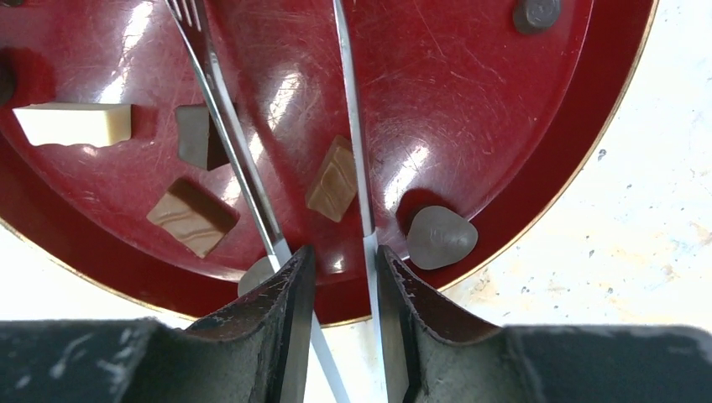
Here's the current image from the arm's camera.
How far away from the viewer does the plate at (490, 100) sit? Roughly is fine. 17 cm
Which way, and how far, should the hand shift sideways to be centered on the plate at (490, 100)? Roughly is fine. 7 cm right
